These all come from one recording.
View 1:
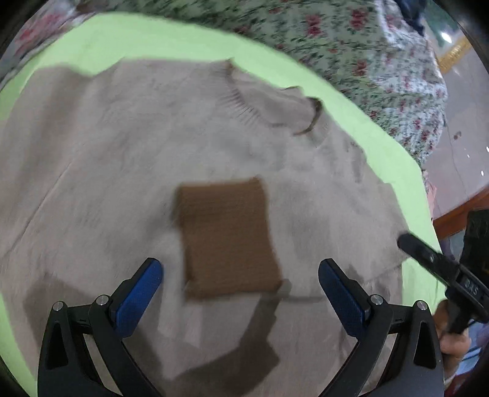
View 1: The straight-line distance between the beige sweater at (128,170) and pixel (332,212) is 17.5 cm.
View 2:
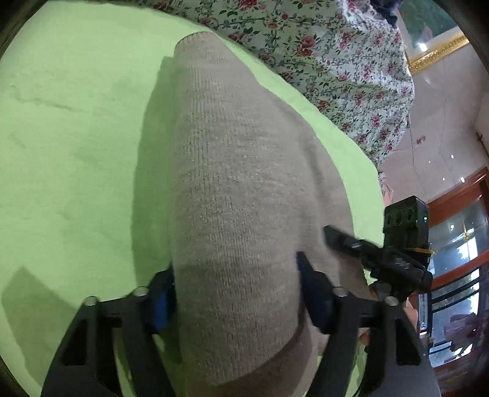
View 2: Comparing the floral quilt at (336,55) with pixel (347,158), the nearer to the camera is the floral quilt at (336,55).
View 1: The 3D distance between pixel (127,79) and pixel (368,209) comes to 30.4 cm.
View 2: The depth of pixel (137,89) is 10.4 cm.
